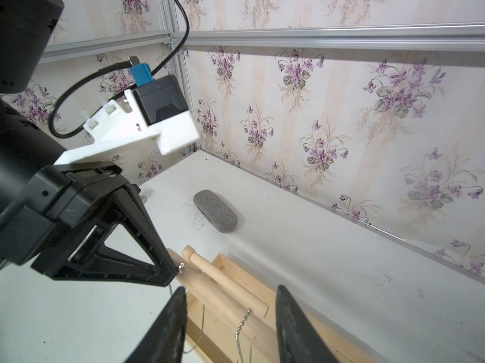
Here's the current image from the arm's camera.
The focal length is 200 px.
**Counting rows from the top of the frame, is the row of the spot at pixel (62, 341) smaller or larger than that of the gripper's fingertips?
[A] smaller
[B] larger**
B

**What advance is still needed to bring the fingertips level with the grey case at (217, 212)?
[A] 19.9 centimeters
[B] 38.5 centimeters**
B

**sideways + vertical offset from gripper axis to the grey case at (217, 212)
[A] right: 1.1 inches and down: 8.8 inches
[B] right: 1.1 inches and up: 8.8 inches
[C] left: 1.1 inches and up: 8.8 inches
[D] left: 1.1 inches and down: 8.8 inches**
D

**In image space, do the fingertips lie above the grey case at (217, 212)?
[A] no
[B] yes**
A

